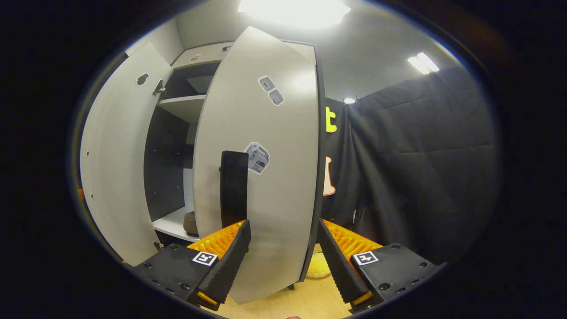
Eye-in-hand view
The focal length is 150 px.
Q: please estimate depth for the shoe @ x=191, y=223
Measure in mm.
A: around 301 mm
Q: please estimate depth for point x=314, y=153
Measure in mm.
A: around 309 mm
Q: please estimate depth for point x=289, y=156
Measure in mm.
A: around 282 mm
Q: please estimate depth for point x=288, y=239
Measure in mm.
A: around 296 mm
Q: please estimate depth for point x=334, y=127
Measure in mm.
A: around 1068 mm
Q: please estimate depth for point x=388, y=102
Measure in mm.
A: around 719 mm
